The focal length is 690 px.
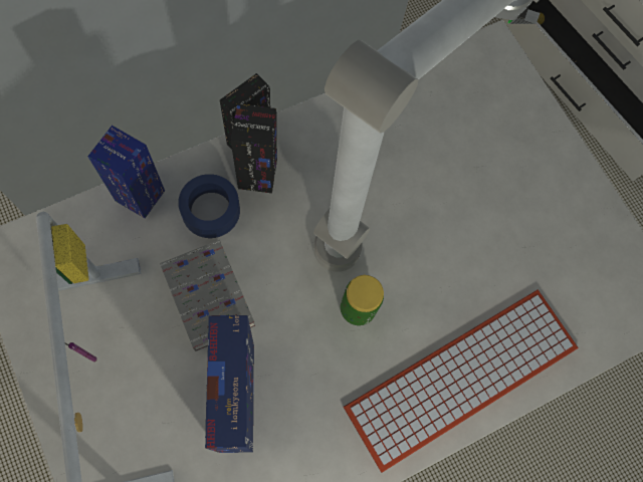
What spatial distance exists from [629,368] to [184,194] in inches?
59.61

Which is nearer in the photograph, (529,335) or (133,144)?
(133,144)

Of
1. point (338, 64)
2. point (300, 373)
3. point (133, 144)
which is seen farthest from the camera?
point (300, 373)

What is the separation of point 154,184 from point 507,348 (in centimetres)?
72.2

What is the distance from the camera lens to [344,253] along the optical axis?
1.213 meters

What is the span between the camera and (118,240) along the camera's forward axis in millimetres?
1320

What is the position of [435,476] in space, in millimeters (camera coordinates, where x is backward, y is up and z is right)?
(-1978, -671, 325)

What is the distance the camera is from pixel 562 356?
128.2cm

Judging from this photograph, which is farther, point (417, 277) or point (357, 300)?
point (417, 277)

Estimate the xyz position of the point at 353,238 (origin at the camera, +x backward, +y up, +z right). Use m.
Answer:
(-1.196, 0.004, 0.055)

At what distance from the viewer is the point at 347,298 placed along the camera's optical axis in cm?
120.0

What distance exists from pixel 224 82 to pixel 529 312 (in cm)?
103.7

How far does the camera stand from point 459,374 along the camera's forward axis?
4.128 feet

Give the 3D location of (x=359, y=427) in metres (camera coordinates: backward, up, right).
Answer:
(-1.222, -0.328, 0.066)

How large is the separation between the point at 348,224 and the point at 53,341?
1.545 ft

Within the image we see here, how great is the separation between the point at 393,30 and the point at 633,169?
0.919 metres

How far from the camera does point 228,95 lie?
1.230 meters

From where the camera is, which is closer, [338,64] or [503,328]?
[338,64]

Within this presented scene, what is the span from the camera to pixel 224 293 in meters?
1.265

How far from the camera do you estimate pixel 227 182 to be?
131.8 cm

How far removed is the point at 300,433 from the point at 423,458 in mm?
221

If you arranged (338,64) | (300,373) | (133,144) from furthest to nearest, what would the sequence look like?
(300,373) > (133,144) > (338,64)

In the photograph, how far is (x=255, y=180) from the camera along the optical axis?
131.4 cm
